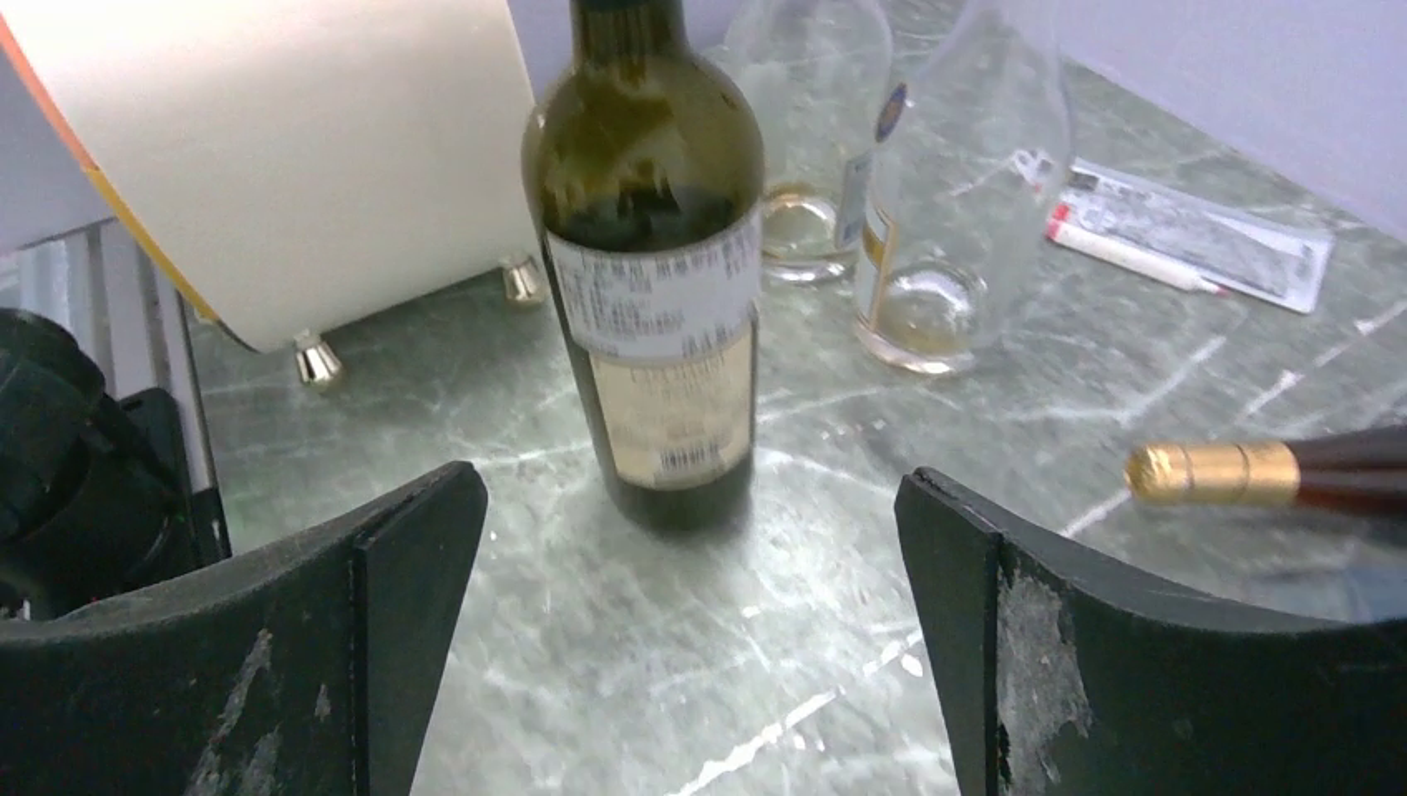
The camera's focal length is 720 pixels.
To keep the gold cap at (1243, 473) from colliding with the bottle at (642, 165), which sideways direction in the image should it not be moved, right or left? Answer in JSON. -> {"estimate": "left"}
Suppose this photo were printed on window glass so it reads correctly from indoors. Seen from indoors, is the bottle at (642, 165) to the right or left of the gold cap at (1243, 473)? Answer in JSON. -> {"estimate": "left"}
